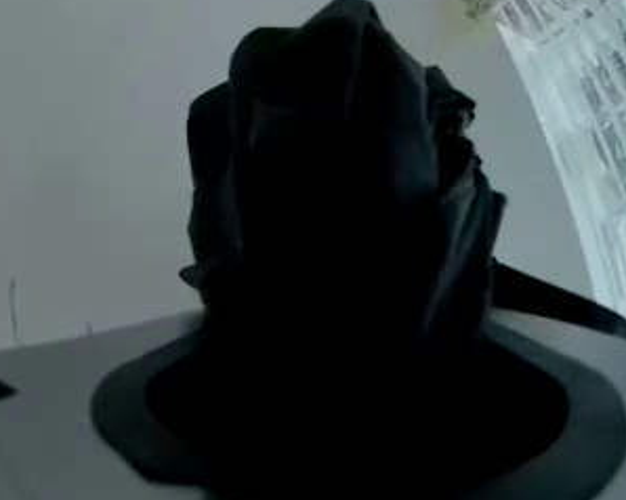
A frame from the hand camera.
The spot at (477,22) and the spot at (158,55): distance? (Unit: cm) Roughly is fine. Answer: Straight line: 38 cm.
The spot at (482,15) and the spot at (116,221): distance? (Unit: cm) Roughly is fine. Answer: Straight line: 46 cm.
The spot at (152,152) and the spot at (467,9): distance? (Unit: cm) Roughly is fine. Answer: Straight line: 40 cm.
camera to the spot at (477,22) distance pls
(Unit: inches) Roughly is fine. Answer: Estimated at 12 in.
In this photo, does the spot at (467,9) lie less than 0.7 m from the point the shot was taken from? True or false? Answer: true
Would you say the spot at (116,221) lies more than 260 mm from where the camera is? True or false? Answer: false
